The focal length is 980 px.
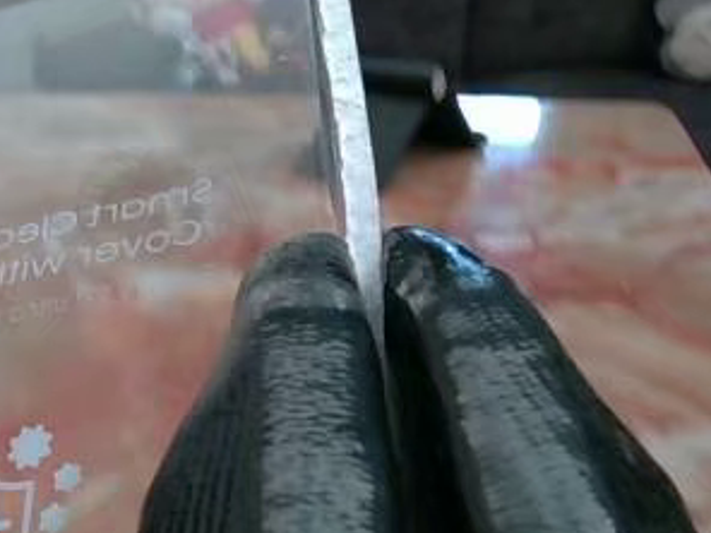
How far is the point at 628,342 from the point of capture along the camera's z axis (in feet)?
1.291

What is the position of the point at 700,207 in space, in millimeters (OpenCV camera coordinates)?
(175, -29, 536)

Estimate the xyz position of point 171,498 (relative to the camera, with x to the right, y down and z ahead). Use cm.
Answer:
(-1.2, 1.5, 6.1)

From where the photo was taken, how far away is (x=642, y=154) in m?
0.623

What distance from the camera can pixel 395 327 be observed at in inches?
3.10

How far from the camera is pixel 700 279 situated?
45.1 cm

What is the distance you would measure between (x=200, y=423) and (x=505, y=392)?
0.020 m

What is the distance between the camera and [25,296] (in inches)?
5.70

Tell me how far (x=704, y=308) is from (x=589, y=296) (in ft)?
0.148

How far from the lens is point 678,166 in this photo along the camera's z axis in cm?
60.2

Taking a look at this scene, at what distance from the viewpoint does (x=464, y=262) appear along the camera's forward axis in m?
0.083

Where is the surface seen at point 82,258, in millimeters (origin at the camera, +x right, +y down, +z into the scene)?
(-43, -1, 150)

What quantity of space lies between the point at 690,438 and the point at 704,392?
3.1cm

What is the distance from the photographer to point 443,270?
3.15 inches

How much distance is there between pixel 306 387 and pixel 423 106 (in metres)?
0.537

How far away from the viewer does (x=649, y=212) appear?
528 mm
